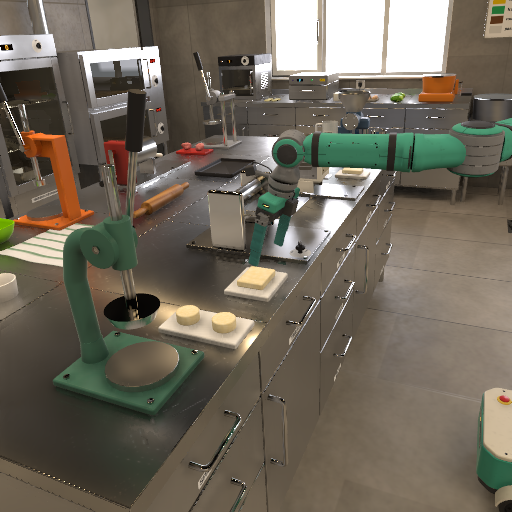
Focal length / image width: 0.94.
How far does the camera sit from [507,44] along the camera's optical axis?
4.211m

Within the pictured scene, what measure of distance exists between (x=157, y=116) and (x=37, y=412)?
12.312ft

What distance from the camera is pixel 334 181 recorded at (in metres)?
2.068

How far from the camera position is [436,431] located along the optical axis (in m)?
1.918

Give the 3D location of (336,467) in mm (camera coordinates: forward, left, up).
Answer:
(1783, -298, -782)

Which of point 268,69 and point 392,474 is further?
point 268,69

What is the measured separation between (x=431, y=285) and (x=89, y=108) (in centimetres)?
268.2

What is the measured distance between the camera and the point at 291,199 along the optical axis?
1.134m

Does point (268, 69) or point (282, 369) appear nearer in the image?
point (282, 369)

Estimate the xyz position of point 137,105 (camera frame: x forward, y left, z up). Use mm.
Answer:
(743, 183, 232)

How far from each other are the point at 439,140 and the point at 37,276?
43.03 inches

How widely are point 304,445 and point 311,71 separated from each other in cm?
430.5

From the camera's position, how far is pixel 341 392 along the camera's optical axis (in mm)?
2152

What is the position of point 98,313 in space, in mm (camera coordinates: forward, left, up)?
(1151, 376, -137)

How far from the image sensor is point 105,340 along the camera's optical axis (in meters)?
1.016

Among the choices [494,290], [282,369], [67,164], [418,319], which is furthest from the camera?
[494,290]

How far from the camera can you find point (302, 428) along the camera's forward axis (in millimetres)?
1583

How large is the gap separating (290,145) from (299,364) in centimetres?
70.2

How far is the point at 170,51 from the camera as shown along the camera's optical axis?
5.515 meters

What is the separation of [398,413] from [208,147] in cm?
174.1

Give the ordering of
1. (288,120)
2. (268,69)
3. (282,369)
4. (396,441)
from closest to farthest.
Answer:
(282,369) → (396,441) → (288,120) → (268,69)

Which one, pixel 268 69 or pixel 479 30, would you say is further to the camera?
pixel 268 69

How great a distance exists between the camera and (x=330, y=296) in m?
1.708
